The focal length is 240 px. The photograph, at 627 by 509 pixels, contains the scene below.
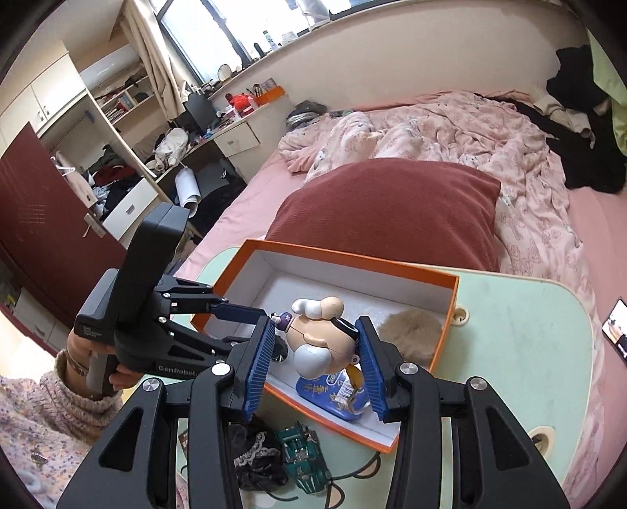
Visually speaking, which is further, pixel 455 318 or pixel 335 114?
pixel 335 114

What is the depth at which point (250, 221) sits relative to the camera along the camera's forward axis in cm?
90.8

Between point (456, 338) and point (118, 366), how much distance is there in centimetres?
27.2

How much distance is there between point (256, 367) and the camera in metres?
0.081

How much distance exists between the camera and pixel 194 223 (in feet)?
5.668

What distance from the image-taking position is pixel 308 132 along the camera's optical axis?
1.043 metres

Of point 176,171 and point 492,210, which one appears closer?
point 492,210

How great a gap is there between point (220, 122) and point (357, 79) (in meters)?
1.077

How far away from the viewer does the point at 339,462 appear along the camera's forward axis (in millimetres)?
155

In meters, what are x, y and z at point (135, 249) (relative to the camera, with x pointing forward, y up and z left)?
(0.099, 0.006, 0.089)

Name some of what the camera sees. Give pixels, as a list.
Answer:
- worktop (521, 325)

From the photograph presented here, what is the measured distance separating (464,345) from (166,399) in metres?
0.220

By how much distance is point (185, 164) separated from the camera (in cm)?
164.9

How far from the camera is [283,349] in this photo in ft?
0.625

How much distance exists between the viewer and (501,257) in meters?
0.316

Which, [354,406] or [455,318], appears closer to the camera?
[354,406]

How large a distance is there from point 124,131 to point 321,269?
92.06 inches

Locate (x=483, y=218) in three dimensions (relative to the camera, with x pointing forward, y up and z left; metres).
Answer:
(0.251, 0.058, -0.223)
